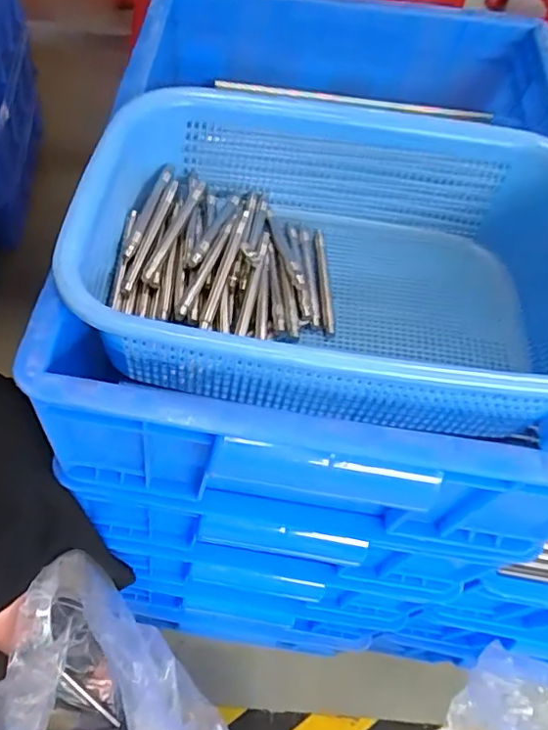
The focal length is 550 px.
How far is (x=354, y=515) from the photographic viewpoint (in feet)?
1.123

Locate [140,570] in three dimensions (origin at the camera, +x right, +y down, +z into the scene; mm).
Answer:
(-124, 189, 474)

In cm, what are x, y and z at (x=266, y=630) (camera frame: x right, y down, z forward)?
(-1.0, 28.9, 57.3)

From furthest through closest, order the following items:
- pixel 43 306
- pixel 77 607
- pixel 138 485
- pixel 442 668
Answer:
1. pixel 442 668
2. pixel 77 607
3. pixel 138 485
4. pixel 43 306

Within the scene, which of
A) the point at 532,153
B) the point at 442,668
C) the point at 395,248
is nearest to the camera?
the point at 532,153

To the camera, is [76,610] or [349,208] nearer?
[349,208]

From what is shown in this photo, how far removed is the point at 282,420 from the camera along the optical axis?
0.836 ft

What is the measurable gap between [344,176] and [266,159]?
5.5cm

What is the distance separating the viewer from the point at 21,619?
469 millimetres

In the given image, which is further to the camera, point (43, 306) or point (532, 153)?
point (532, 153)

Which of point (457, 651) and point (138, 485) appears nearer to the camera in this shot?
point (138, 485)

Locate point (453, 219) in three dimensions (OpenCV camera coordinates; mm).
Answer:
(116, -95, 423)

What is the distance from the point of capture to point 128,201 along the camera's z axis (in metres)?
0.352

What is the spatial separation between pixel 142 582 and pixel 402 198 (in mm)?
379

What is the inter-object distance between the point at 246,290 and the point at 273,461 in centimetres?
12.7

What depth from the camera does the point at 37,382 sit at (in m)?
0.238

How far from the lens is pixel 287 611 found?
503mm

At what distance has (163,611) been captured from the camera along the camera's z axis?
556 millimetres

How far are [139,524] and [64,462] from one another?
11.0cm

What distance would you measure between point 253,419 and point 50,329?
107 mm

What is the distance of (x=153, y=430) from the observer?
0.852 feet

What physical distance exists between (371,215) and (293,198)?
2.22 inches

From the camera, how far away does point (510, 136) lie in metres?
0.395
